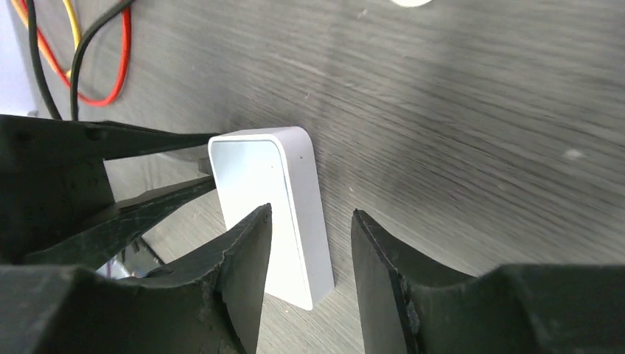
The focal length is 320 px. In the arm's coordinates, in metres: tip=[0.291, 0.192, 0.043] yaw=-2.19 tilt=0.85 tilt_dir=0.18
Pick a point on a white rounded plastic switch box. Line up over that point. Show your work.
White rounded plastic switch box: at (263, 166)
Spot straight below the gripper: (342, 196)
Error right in the picture ≈ -0.035 m
Error up in the picture ≈ 0.015 m
Picture right, in the arm's axes = (cos(yaw), sin(yaw)) = (cos(-2.19), sin(-2.19)) = (-0.580, -0.814)
Picture up, in the arm's axes = (-sin(yaw), cos(yaw)) = (0.814, -0.580)
Move = error right · picture right + error up · picture up = -0.035 · (-0.580, -0.814) + 0.015 · (0.814, -0.580) = (0.033, 0.020) m
Target = tip + move = (0.291, 0.192) + (0.033, 0.020) = (0.324, 0.212) m
Length of the move = √(0.033² + 0.020²) = 0.039 m
Lined up to begin with (within 0.02 m)? 0.039 ≥ 0.02, so no
